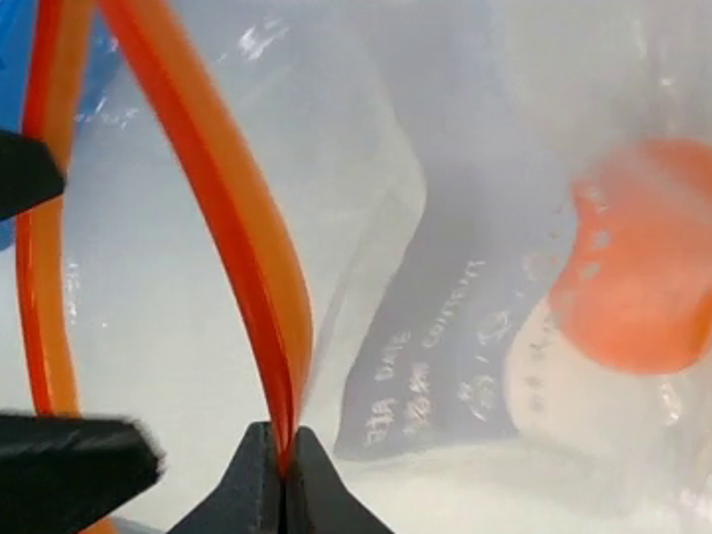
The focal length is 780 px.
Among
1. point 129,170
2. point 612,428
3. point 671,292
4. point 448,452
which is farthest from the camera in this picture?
point 129,170

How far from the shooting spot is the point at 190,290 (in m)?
0.441

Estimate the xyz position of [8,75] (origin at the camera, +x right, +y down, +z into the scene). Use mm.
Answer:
(-161, -88, 354)

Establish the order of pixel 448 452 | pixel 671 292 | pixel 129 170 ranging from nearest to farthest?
pixel 671 292, pixel 448 452, pixel 129 170

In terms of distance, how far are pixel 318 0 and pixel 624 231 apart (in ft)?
0.598

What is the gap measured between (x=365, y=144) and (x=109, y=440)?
0.957ft

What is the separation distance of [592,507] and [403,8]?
24.8 centimetres

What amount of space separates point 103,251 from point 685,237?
320 mm

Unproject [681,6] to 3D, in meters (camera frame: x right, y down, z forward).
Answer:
(0.127, -0.102, 0.325)

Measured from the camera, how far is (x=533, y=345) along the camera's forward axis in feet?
1.191

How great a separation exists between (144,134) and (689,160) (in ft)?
0.924

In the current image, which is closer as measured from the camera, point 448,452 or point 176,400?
point 448,452

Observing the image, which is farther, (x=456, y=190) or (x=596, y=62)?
(x=456, y=190)

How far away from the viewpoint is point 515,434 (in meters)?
0.371

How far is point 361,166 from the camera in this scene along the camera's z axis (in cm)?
38.9

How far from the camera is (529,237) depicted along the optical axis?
0.358 metres

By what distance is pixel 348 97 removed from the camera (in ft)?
1.274

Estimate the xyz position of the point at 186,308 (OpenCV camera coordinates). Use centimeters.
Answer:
(-9.9, 2.4, 44.4)

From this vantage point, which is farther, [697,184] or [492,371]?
[492,371]

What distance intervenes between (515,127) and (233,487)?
0.920 feet

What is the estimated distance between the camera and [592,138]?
343mm

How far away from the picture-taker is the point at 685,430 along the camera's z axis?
34.0cm

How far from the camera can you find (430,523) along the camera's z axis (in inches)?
15.54
